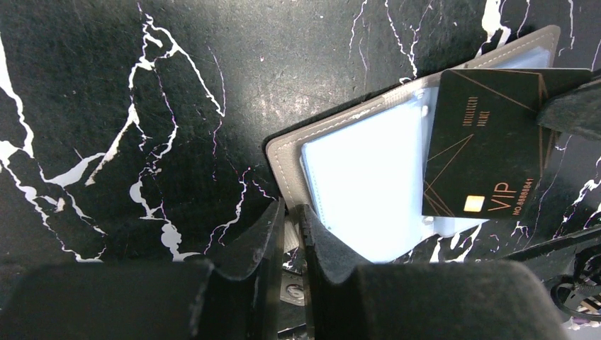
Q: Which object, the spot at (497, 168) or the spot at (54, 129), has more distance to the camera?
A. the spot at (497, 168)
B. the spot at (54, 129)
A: A. the spot at (497, 168)
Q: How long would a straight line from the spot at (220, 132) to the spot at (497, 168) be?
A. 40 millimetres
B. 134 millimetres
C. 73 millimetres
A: B. 134 millimetres
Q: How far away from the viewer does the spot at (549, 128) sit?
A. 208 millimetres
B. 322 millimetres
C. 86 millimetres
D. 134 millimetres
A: D. 134 millimetres
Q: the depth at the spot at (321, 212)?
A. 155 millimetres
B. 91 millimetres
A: A. 155 millimetres
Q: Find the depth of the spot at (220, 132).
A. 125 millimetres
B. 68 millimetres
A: A. 125 millimetres
